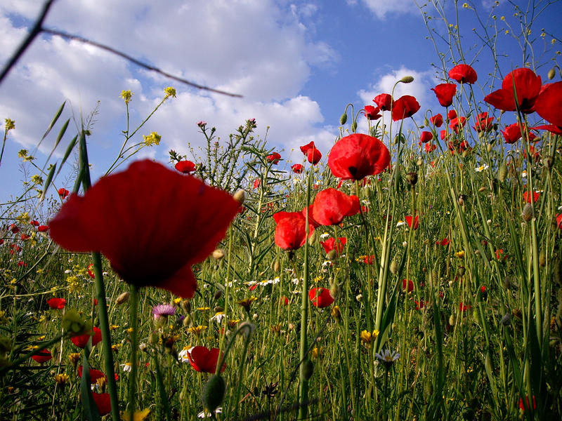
Query: For my lab report, what is the width of the seed pod at (x=213, y=393)?
Result: 0.4 inches
Query: From the camera's point of view, which is nearer: the poppy stem at (x=133, y=350) or the seed pod at (x=213, y=393)?
[1] the poppy stem
[2] the seed pod
Result: 1
Query: Calculate the distance from the poppy stem at (x=133, y=350) to the seed pod at (x=213, y=393).
[1] 0.7 inches
[2] 2.6 inches
[3] 1.7 inches
[4] 1.1 inches
Result: 2
Query: In this picture, how far from the camera is the red poppy flower at (x=149, y=230)?
[1] 2.8 inches
[2] 7.8 inches
[3] 1.7 inches
[4] 4.6 inches
Result: 2
